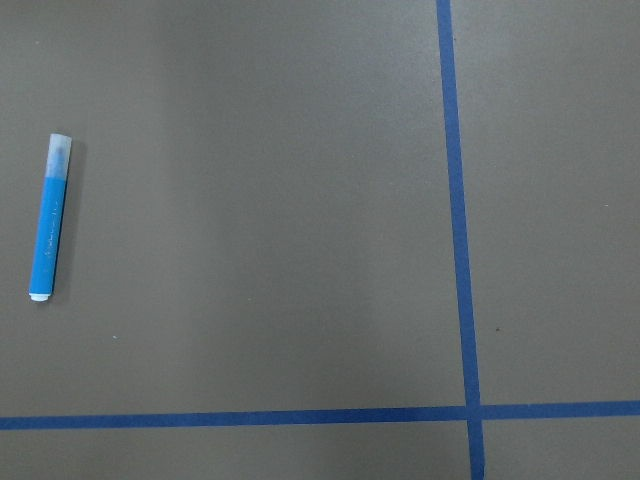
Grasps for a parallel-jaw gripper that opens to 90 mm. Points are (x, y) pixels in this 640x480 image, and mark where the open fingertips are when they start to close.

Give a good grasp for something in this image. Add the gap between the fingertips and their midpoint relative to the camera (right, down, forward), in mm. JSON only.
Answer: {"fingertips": [[34, 216], [75, 219]], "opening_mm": 37, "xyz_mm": [-216, -17, 373]}

